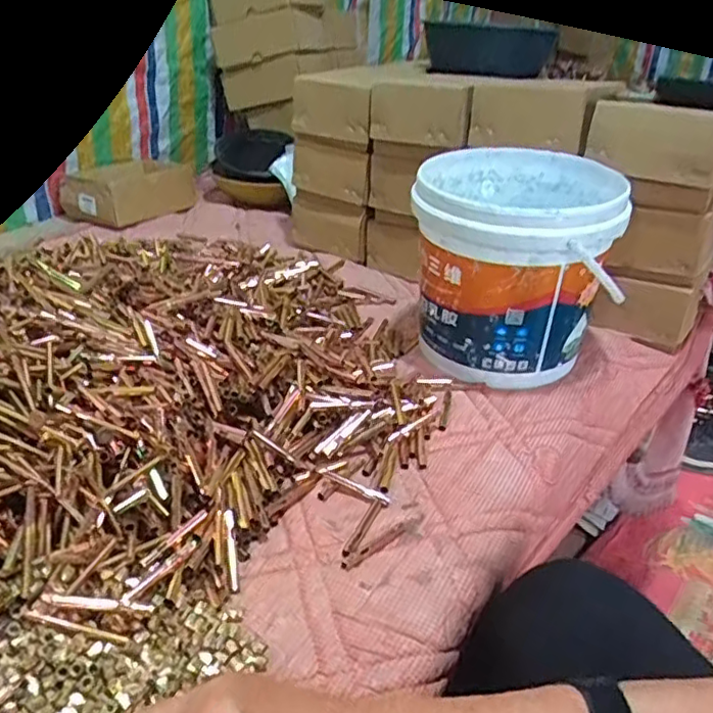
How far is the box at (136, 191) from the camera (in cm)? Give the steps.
Edges: (61, 207), (196, 181)
Real size ≈ 23.6 cm
Size in pixels = sqrt((196 - 61)^2 + (207 - 181)^2) = 137 px
Focal length ≈ 630 px
Depth = focal length * real size / size in pixels = 630 * 23.6 / 137 = 108.5 cm
